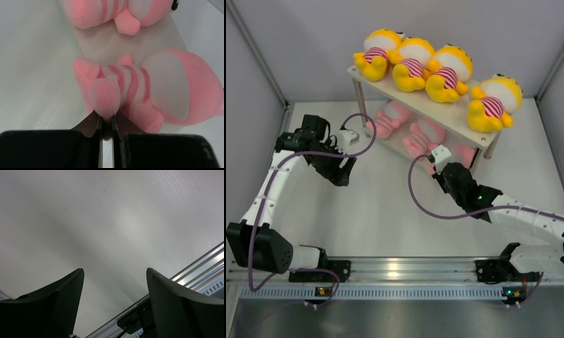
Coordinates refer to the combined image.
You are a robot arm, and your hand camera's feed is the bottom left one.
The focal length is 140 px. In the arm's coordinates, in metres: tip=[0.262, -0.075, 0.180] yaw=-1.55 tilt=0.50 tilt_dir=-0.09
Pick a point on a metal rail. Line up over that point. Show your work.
Metal rail: pixel (199, 271)
Spot straight below the gripper: (111, 235)
Error right in the image ≈ 0.235 m
Error up in the image ≈ -0.106 m
Image right, in the arm's axes = (cos(yaw), sin(yaw)) = (cos(-1.55), sin(-1.55)) = (0.021, -1.000)
Image up, in the arm's axes = (-sin(yaw), cos(yaw)) = (1.000, 0.021)
Move = error right × image right + error up × image up = 0.235 × (0.021, -1.000) + (-0.106) × (1.000, 0.021) = (-0.101, -0.237) m
New position = tip + move = (0.262, -0.075) + (-0.101, -0.237) = (0.161, -0.312) m
Distance to move = √((-0.101)² + (-0.237)²) = 0.258 m
Lined up to begin with (within 0.02 m)? 0.258 ≥ 0.02, so no
